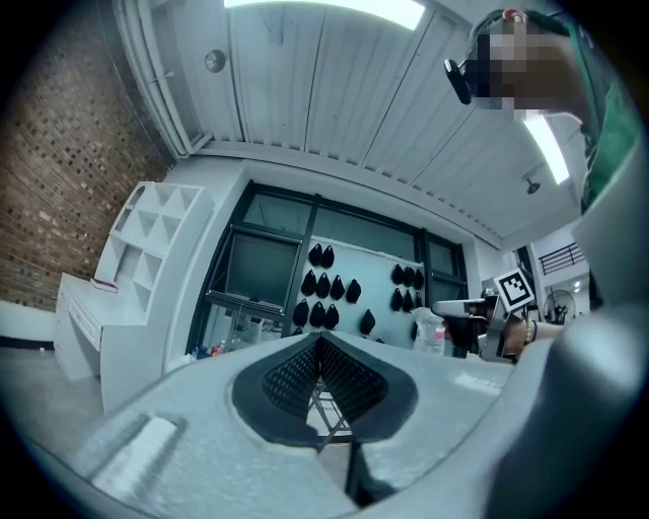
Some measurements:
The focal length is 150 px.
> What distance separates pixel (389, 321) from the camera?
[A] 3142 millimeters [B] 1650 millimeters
B
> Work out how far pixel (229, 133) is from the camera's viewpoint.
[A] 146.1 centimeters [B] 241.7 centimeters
A
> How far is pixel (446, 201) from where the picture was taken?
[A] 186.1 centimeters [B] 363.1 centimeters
A
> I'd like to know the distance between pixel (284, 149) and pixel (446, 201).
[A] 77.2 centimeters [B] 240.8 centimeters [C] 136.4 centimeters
B
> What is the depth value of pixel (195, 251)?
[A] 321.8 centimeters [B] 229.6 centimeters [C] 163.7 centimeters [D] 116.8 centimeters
D
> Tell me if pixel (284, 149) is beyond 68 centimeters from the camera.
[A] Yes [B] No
A
